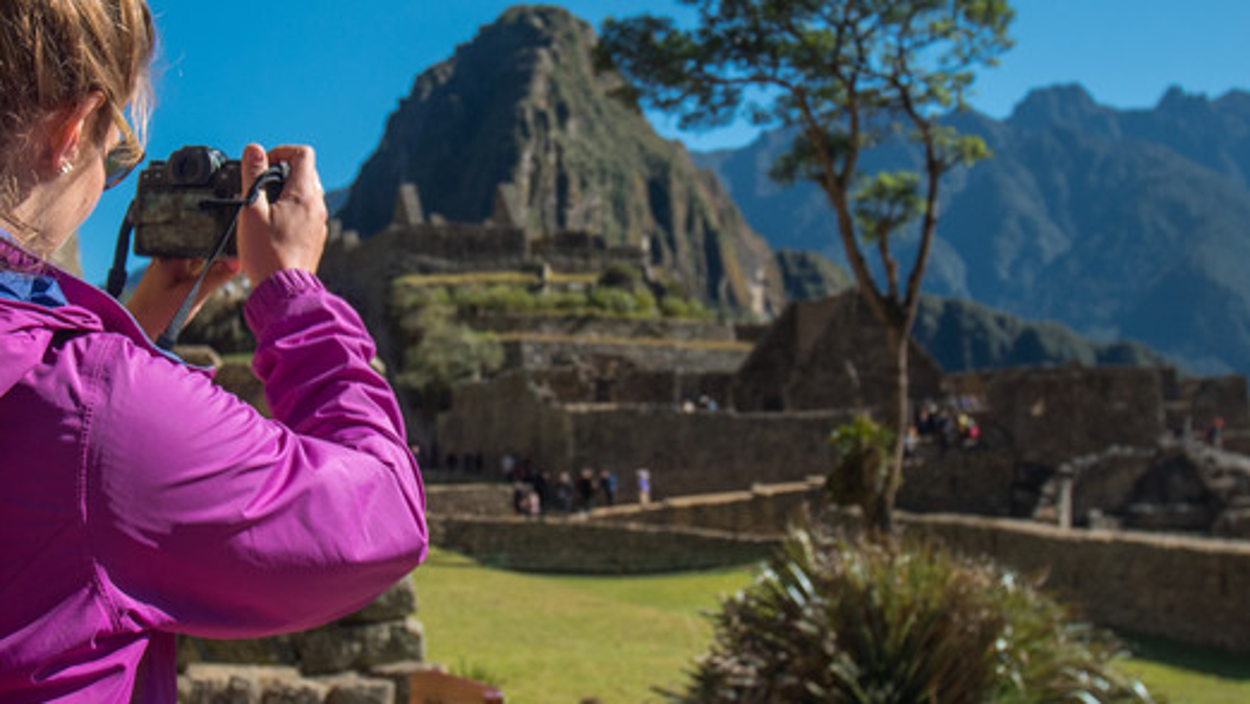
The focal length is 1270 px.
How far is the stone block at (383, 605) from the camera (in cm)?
683.2
